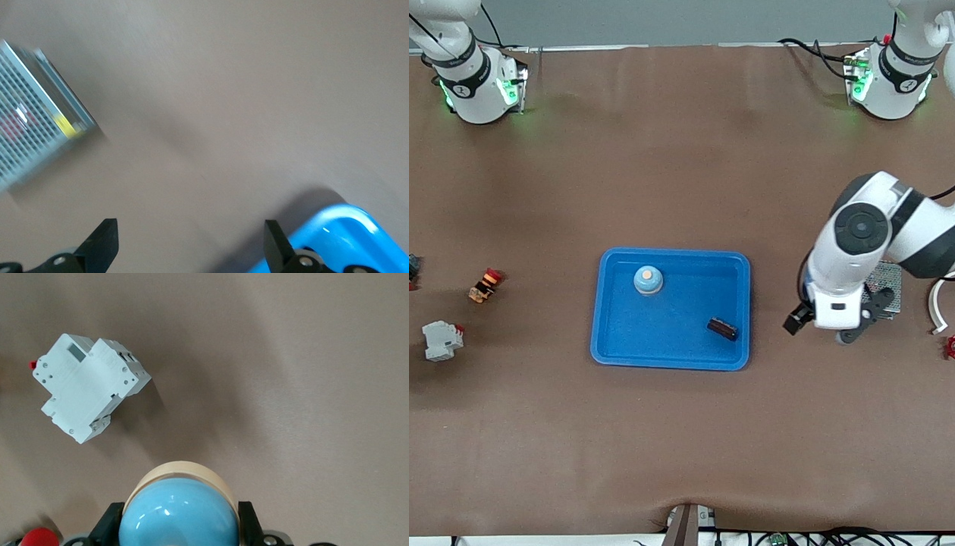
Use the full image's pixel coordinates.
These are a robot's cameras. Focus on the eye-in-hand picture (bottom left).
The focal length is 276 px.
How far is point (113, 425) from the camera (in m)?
0.25
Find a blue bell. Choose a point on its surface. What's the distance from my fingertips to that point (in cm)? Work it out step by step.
Where the fingertips would meet: at (180, 513), depth ≈ 16.4 cm
Blue bell: at (180, 532), depth ≈ 11.7 cm
Forward = object depth − fingertip depth = 11.7 − 16.4 = -4.7 cm
Right of the fingertips ≈ 0.3 cm
Down from the fingertips ≈ -0.8 cm
Total distance = √(forward² + right² + down²) = √((-4.7)² + 0.3² + (-0.8)²) = 4.8 cm
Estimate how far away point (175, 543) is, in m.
0.12
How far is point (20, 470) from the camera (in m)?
0.27
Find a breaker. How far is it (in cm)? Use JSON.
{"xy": [90, 387], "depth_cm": 20.8}
